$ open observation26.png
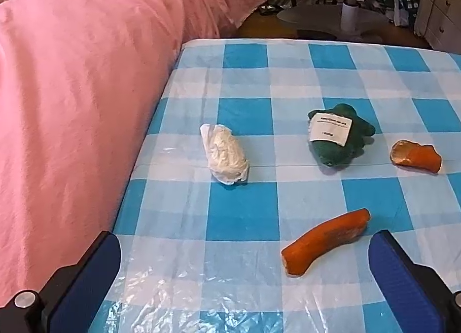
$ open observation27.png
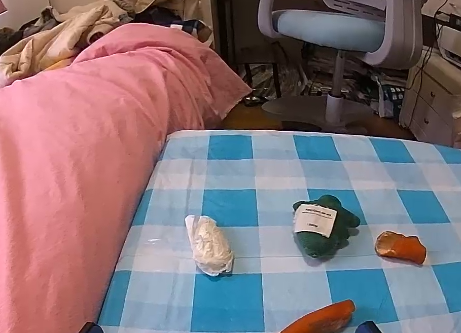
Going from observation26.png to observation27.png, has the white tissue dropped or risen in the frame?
dropped
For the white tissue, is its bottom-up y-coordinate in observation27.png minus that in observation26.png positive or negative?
negative
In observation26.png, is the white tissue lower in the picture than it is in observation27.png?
no
